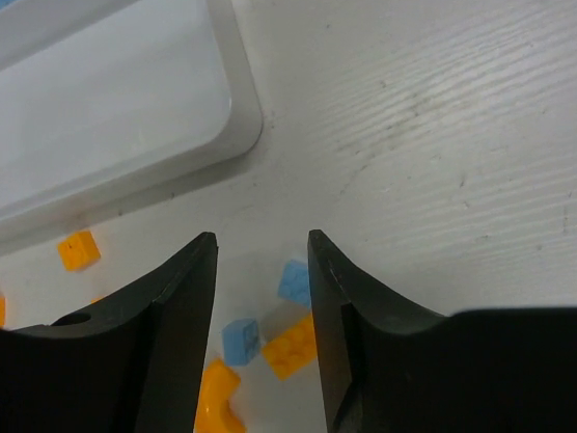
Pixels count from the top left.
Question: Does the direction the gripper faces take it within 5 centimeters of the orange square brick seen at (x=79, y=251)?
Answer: Nope.

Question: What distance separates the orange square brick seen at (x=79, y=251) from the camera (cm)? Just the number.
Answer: 20.9

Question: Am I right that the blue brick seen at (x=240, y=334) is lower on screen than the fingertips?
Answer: Yep.

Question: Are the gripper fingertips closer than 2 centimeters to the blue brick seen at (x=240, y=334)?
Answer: Nope.

